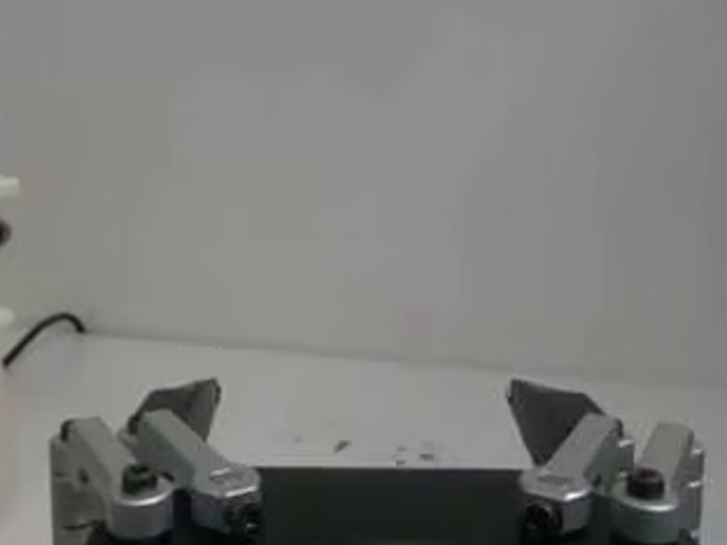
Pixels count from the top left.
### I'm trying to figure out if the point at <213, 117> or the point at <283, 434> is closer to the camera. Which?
Pretty sure it's the point at <283, 434>.

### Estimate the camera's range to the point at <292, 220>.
About 63.9 cm.

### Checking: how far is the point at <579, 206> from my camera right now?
It's 59.2 cm away.

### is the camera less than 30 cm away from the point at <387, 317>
No

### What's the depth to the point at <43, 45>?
It's about 64.5 cm away.

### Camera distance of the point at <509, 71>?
57.4 cm or so.

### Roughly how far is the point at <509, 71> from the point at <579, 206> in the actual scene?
Somewhere around 11.7 cm.

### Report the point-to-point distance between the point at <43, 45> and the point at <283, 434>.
40.2 cm

